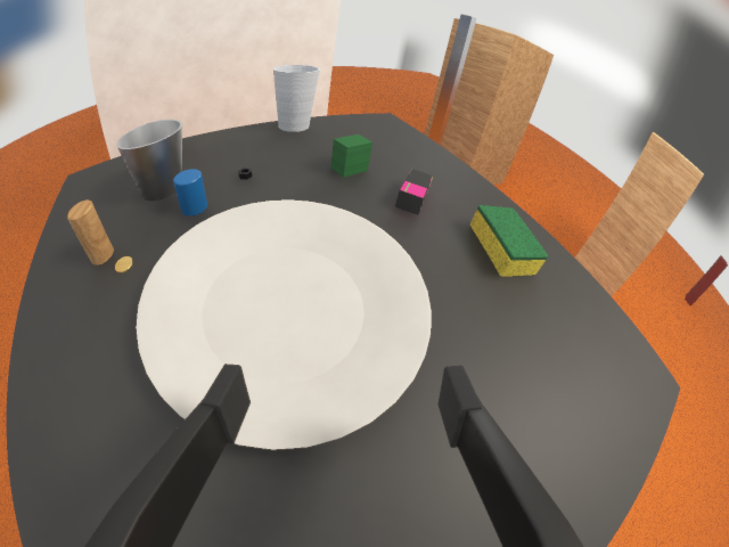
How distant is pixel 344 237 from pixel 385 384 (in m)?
0.15

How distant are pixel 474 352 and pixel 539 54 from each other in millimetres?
1883

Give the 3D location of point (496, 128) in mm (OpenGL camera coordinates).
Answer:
(772, 852, -1539)

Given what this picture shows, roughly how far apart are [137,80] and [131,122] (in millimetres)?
118

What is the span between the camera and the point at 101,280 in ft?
0.72

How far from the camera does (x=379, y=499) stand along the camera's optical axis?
15.1cm

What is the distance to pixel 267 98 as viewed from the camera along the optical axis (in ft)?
2.47

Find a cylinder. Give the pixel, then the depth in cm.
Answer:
[190,192], 27.3 cm

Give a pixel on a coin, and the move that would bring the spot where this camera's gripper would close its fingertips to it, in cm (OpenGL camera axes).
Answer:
[123, 264], offset (-22.5, 6.0, -10.4)

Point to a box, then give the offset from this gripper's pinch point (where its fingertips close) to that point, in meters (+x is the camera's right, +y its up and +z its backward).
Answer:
(414, 192), offset (0.067, 0.145, -0.208)

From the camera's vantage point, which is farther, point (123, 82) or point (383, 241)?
point (123, 82)

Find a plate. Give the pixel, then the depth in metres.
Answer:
(286, 319), 0.226 metres

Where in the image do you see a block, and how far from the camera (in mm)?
(351, 155), 365 mm

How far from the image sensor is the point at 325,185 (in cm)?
36.5

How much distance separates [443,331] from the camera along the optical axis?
24.5cm

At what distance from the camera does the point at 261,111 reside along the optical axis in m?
0.77

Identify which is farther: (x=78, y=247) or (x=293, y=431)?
(x=78, y=247)

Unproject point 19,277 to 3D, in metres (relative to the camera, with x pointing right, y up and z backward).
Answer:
(-1.784, -0.021, -0.846)

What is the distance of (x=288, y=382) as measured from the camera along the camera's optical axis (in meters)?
0.19

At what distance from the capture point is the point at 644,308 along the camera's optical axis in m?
1.37

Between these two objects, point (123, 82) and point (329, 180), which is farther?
point (123, 82)

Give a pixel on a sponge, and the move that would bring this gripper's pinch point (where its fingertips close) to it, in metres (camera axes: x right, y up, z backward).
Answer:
(508,241), offset (0.160, 0.086, -0.163)

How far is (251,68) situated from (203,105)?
0.538ft
